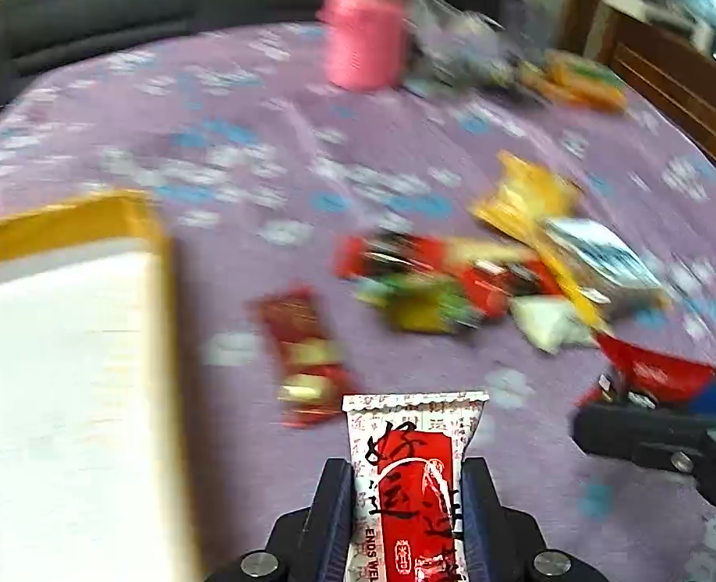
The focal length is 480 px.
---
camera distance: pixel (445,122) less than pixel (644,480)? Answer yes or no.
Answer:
no
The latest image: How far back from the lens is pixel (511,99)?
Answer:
50.5 cm
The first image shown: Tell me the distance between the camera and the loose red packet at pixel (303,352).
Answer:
22.2 cm
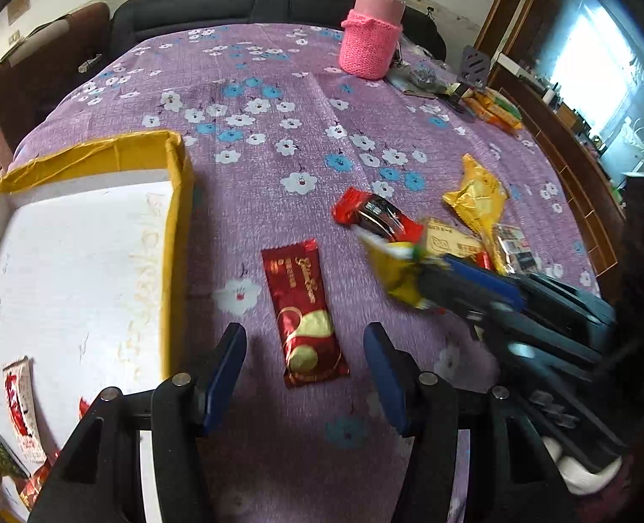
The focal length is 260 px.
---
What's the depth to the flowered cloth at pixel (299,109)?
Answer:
22.9 cm
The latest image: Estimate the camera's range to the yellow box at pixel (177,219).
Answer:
10.9 cm
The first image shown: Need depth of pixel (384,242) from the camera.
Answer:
27.4 cm
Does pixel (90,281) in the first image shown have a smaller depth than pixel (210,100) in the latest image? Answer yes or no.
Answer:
no
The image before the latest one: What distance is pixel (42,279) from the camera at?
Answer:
25.7 cm
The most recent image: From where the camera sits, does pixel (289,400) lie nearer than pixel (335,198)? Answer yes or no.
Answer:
yes
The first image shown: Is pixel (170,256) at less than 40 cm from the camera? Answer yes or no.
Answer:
yes
